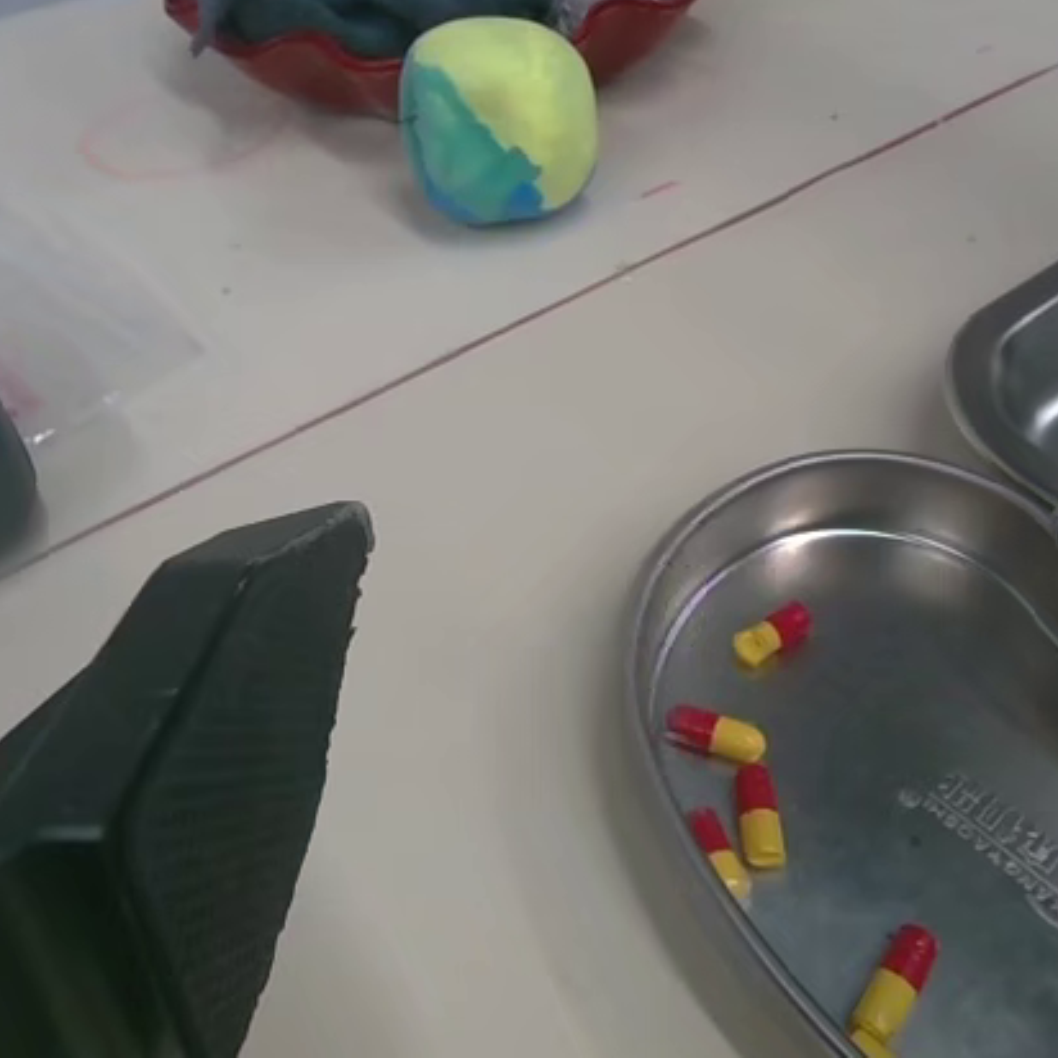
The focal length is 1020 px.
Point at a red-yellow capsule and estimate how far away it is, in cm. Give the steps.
Pixel: (702, 828)
Opposite edges: (697, 810), (743, 898)
Size in pixels = √((743 − 697)² + (898 − 810)²) = 99 px
True size ≈ 1.8 cm
Distance from the camera = focal length × true size / size in pixels = 1020 × 1.8 / 99 = 18.5 cm
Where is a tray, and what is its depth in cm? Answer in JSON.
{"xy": [941, 748], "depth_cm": 20.5}
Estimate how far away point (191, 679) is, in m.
0.064
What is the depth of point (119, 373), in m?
0.303
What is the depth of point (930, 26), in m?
0.461
